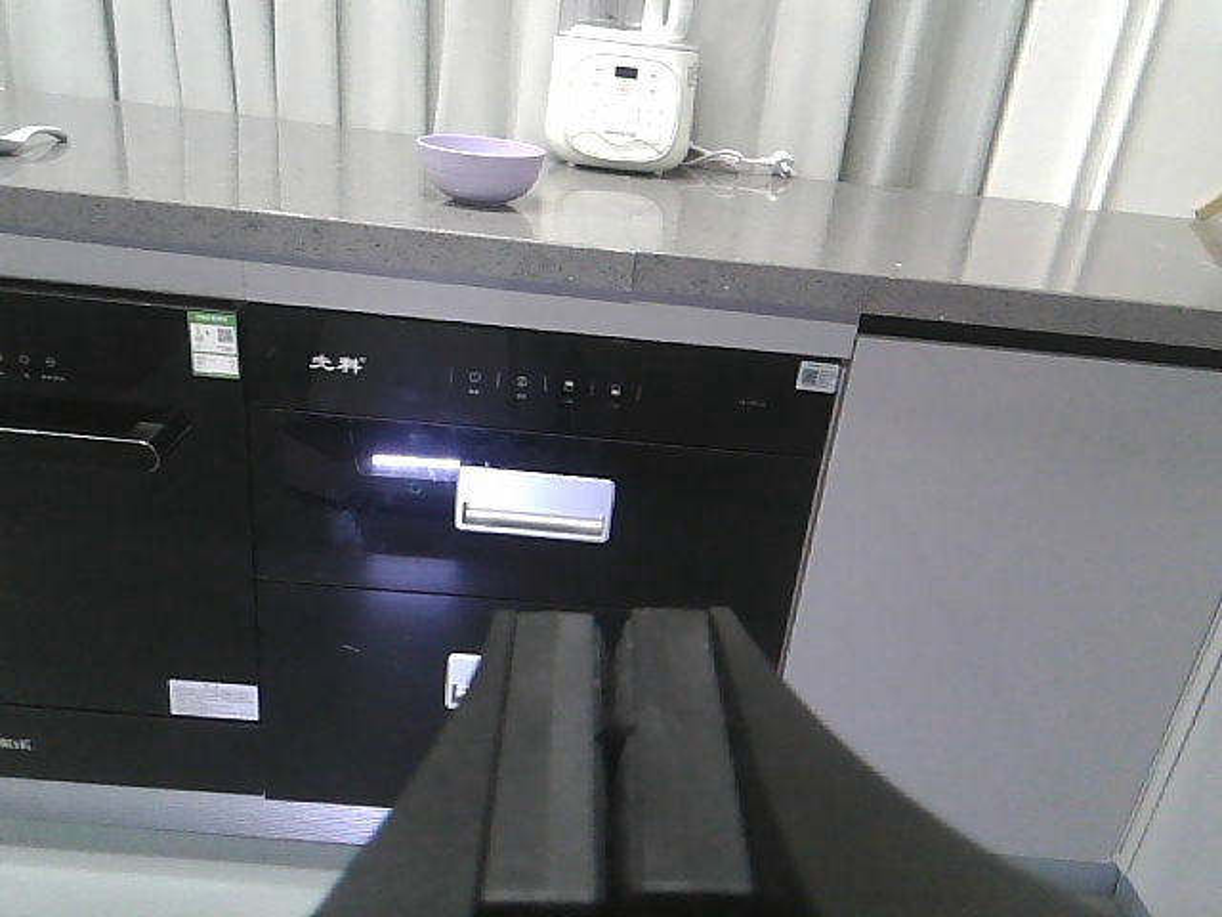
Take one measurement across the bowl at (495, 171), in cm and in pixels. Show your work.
Actual size ~ 11.7 cm
Endpoints: (424, 165), (538, 176)
Size in pixels = sqrt((538 - 424)**2 + (176 - 165)**2) = 115 px
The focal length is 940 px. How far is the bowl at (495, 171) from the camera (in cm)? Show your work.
Depth = focal length * actual size / size in pixels = 940 * 11.7 / 115 = 95.6 cm
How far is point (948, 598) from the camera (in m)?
1.059
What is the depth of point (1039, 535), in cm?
102.8
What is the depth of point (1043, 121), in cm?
146.1
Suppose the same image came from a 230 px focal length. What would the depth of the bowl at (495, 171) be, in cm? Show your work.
Depth = focal length * actual size / size in pixels = 230 * 11.7 / 115 = 23.4 cm
